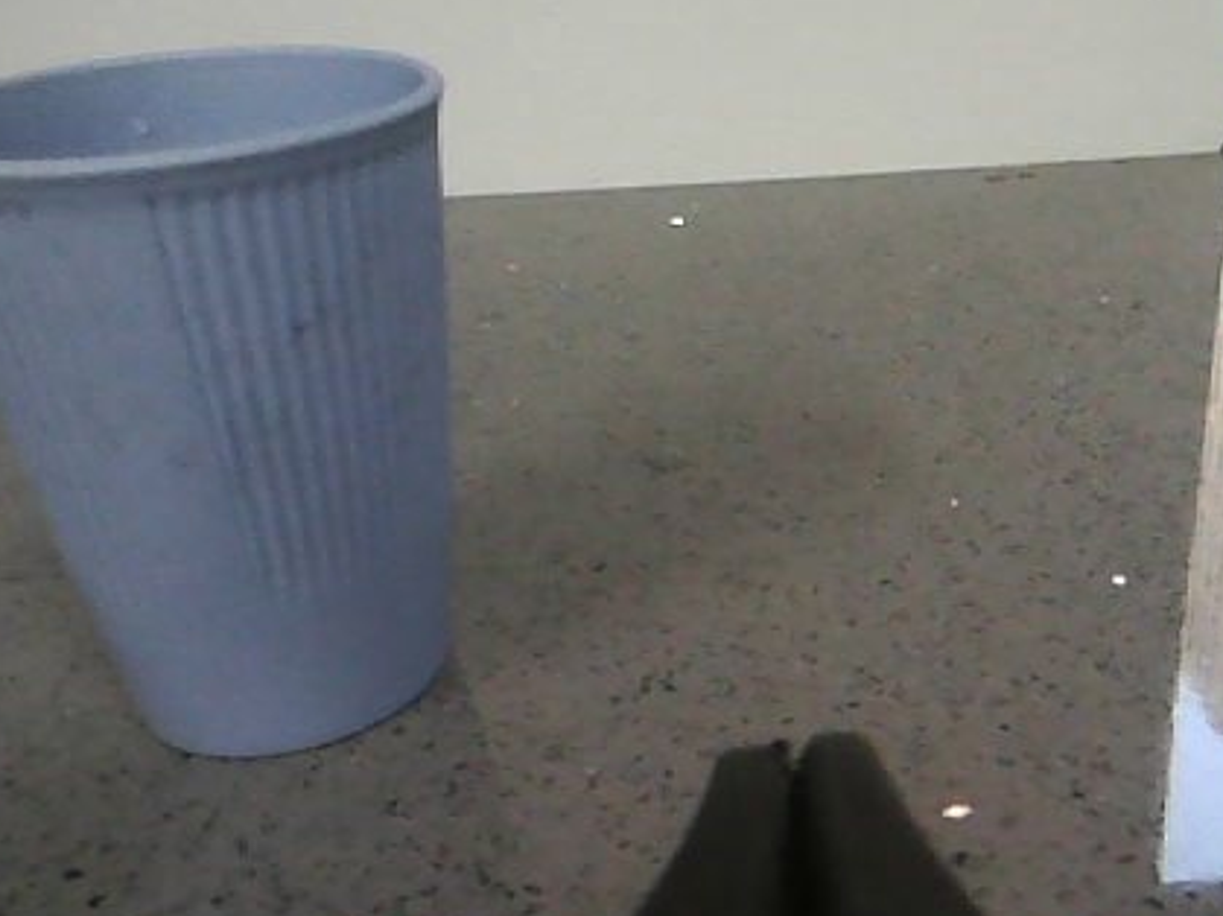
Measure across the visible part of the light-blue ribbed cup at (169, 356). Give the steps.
Actual size ≈ 12.2 cm
Edges: (152, 57), (193, 750)
Apparent size = √((193 - 152)² + (750 - 57)²) = 694 px
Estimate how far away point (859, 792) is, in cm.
10.2
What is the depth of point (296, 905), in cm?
21.4
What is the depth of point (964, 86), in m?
0.56
